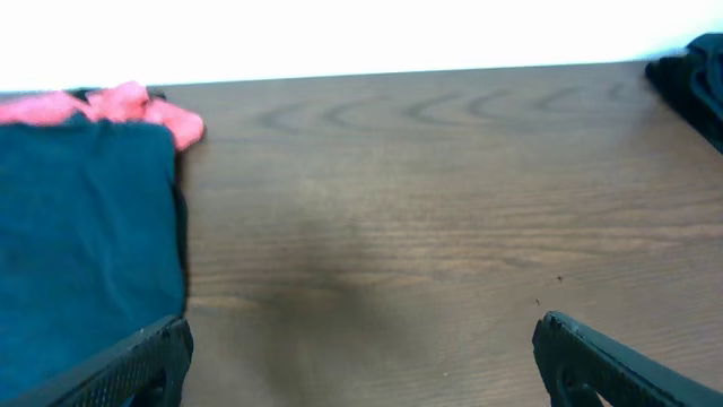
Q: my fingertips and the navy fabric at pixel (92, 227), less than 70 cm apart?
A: yes
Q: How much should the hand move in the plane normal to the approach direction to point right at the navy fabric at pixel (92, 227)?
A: 24.5 cm left, then 9.1 cm down
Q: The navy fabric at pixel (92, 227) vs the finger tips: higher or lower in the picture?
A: higher
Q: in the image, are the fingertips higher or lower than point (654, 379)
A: higher
